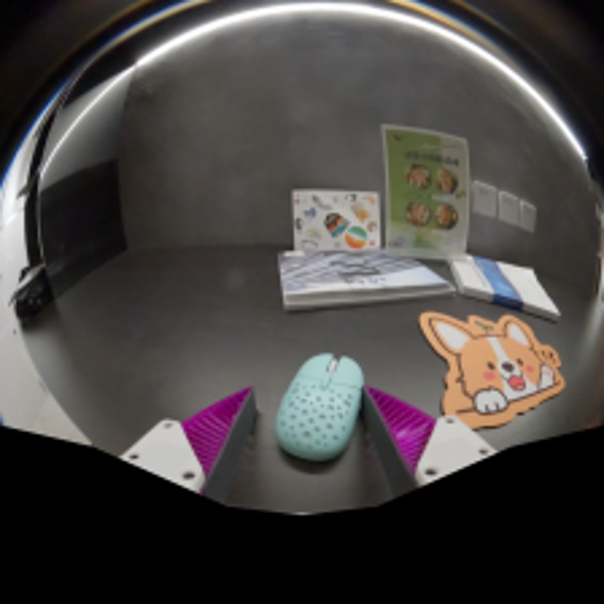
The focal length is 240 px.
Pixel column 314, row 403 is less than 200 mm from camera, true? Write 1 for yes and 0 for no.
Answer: 1
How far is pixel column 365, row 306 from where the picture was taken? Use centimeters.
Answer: 34.2 cm
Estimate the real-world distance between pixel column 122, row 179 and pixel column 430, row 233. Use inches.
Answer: 40.6 in
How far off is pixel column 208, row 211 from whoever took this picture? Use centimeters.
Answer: 61.4 cm
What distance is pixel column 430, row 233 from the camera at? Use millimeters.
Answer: 472 mm
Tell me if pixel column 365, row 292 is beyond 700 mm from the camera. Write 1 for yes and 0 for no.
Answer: 0
